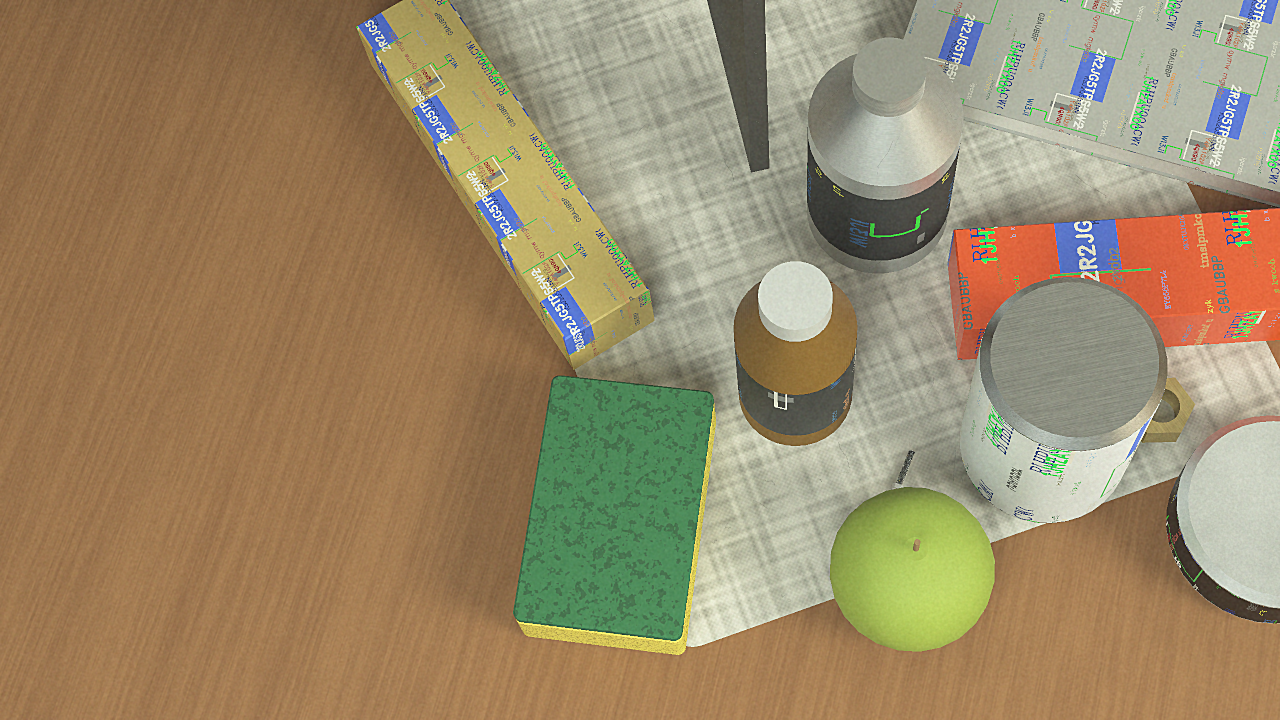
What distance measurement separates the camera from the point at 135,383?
0.931 meters

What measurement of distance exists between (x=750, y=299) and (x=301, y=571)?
0.792 feet

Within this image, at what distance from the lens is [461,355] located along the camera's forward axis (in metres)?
0.924

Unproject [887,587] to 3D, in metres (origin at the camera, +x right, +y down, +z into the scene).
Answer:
(0.101, 0.093, 0.808)

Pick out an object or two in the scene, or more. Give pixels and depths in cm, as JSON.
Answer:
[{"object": "bottle", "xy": [795, 355], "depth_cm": 81.1}, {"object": "can", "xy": [1060, 398], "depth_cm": 77.9}]

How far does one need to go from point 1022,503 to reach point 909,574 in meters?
0.075

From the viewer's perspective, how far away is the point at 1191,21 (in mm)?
940

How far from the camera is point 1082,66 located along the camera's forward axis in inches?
36.85

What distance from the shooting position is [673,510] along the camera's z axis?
854 mm

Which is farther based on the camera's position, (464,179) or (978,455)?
(464,179)

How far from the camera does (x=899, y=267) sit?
3.014ft

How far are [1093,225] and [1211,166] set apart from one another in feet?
0.247

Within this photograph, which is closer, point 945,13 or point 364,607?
point 364,607

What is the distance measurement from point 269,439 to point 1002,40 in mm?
394

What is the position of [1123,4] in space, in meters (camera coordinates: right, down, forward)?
(0.231, -0.170, 0.946)

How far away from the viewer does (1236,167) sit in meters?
0.912

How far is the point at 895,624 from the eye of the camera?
813mm
